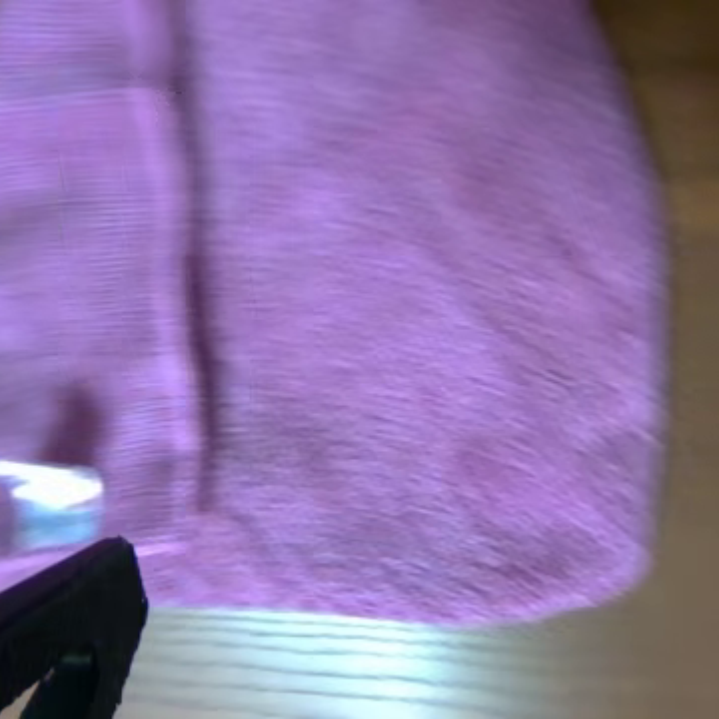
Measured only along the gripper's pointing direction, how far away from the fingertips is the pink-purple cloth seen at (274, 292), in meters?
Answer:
approximately 0.117m
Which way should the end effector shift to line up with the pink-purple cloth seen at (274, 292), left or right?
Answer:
left
